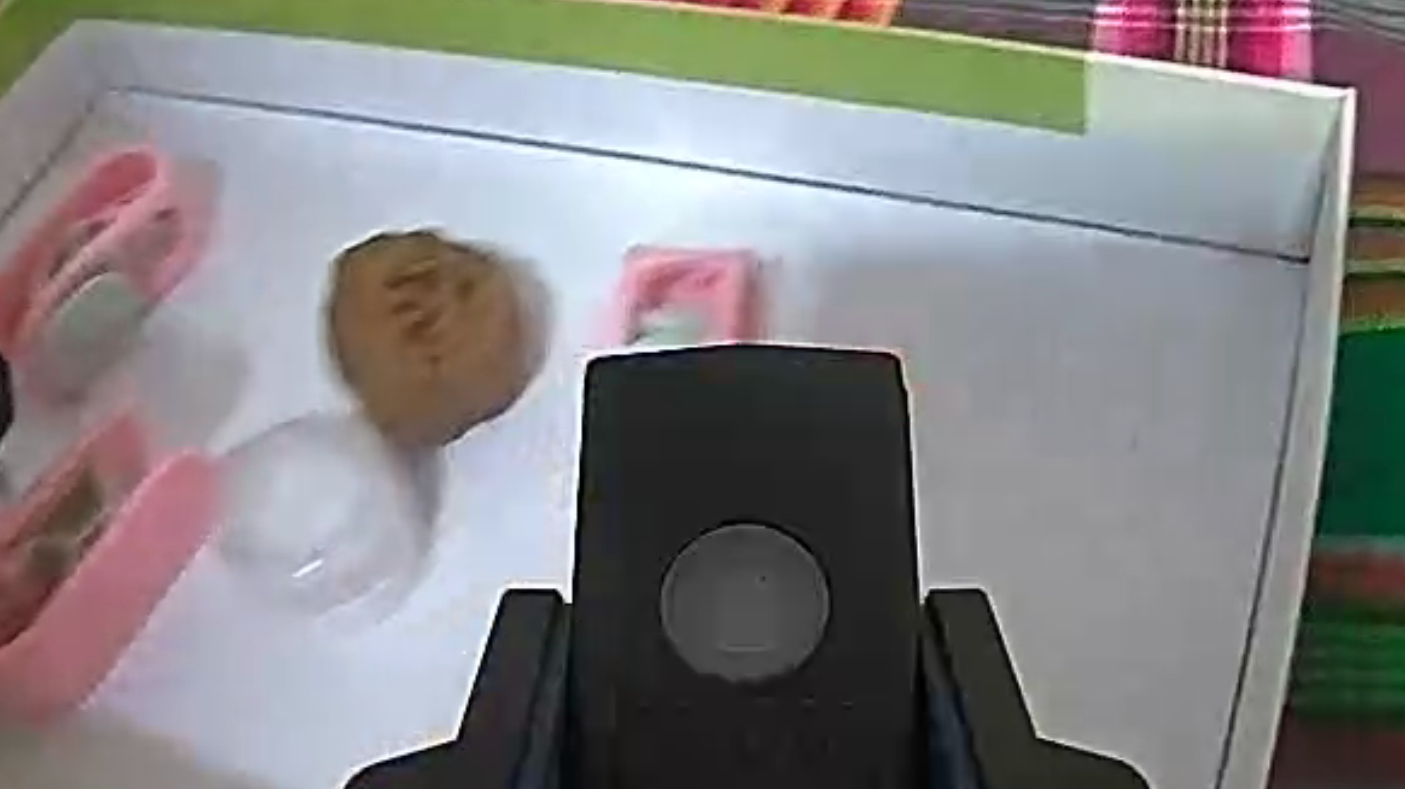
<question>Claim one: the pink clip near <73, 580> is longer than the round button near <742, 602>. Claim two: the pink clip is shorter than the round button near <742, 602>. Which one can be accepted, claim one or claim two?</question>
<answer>Claim one</answer>
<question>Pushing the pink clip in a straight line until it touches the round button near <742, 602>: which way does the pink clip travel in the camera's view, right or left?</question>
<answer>Right</answer>
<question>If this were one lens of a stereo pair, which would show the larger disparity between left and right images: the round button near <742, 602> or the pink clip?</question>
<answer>The round button</answer>
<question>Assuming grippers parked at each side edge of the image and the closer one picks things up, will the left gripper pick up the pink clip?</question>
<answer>Yes</answer>
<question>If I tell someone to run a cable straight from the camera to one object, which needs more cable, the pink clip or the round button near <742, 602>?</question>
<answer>The pink clip</answer>
